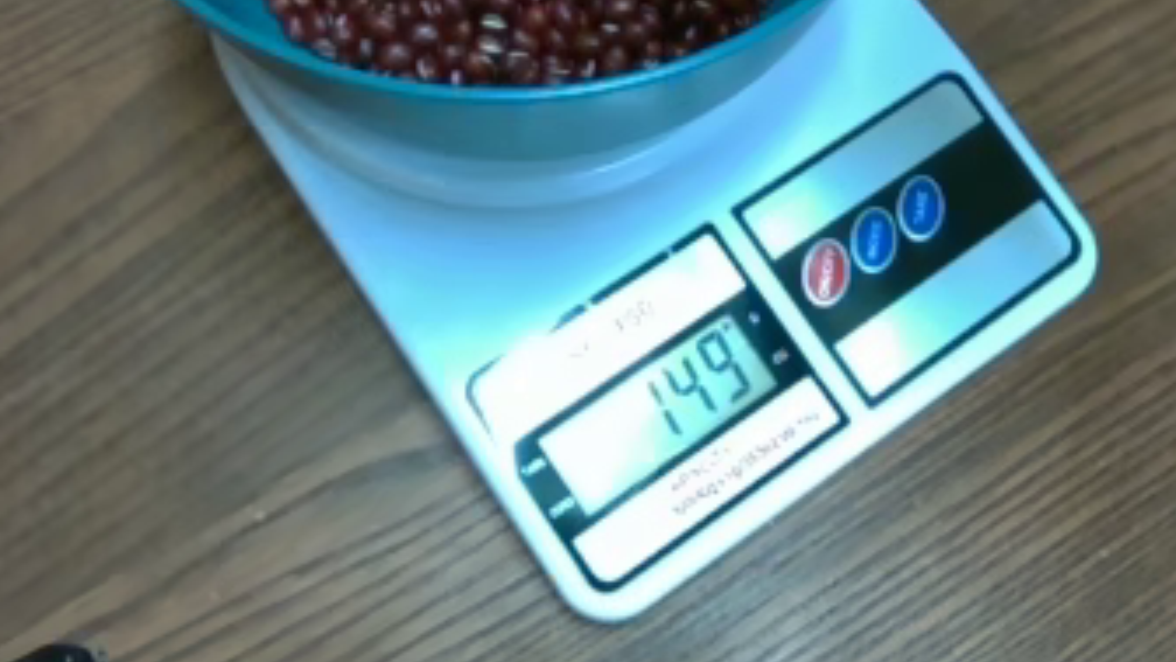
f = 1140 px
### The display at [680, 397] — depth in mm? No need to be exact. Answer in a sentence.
The display at [680, 397] has a depth from the camera of 253 millimetres.

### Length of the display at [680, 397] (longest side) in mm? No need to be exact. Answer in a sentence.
The longest measurement of the display at [680, 397] is around 51 millimetres.

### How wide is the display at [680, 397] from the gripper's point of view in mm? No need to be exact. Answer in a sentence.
The span of the display at [680, 397] from edge to edge is 21 millimetres.

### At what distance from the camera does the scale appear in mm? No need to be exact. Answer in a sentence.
The scale sits 257 millimetres from the camera.

